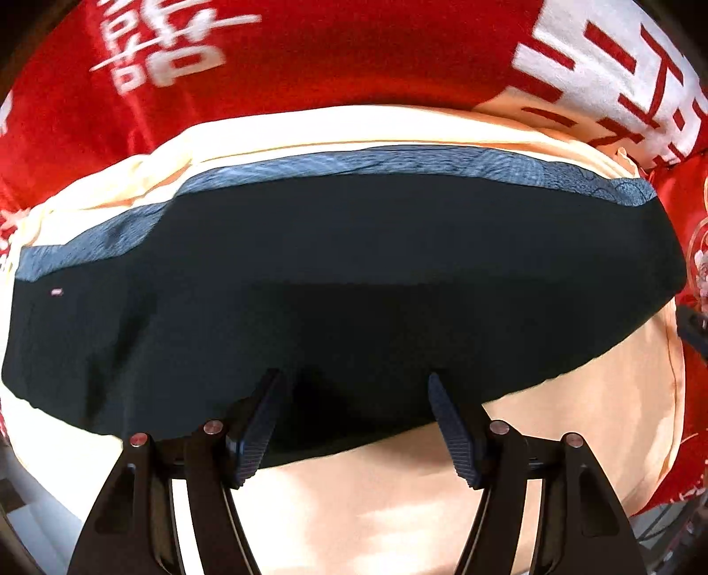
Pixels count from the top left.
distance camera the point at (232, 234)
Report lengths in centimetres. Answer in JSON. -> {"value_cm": 17}
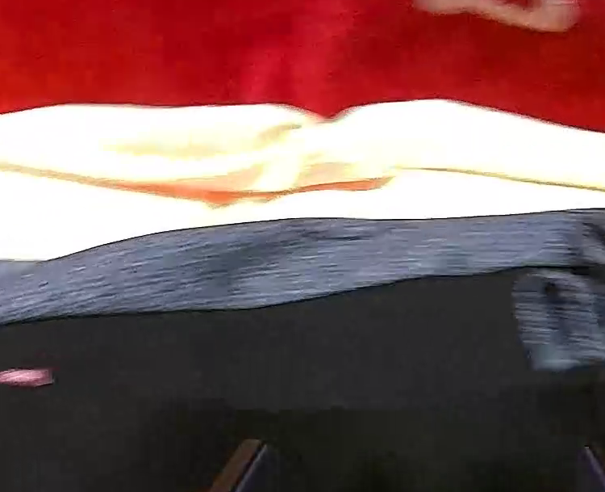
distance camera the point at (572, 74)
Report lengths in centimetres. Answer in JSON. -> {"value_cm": 22}
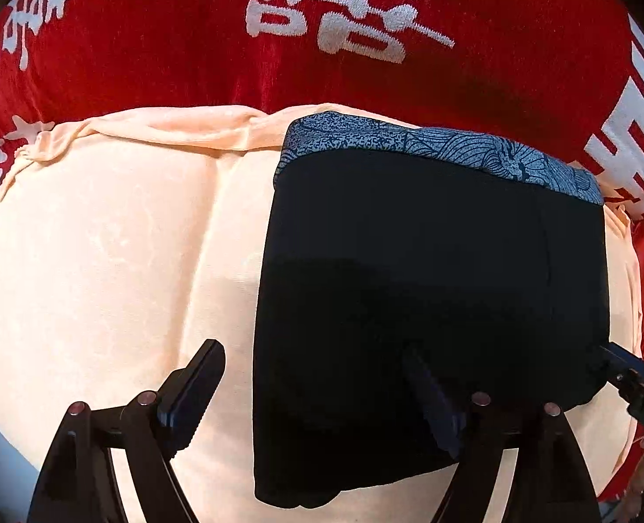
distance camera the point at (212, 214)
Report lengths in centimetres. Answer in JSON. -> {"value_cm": 21}
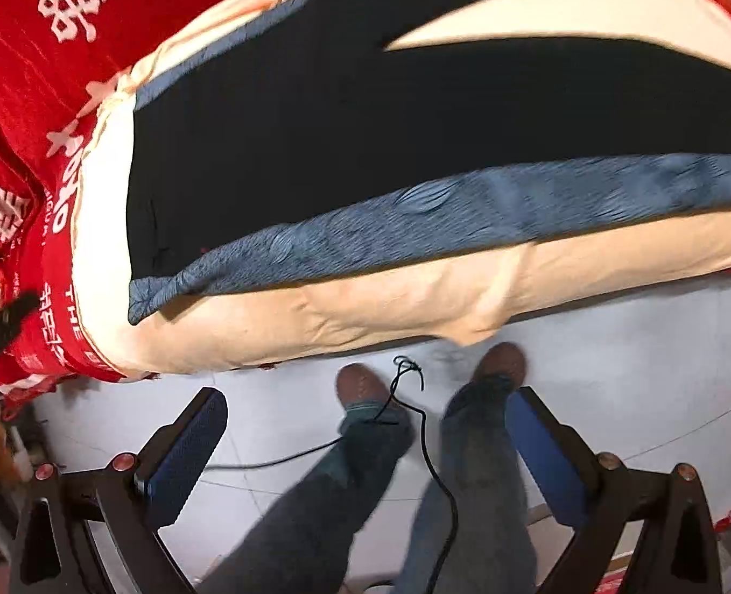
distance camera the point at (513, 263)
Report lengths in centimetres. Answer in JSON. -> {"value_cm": 24}
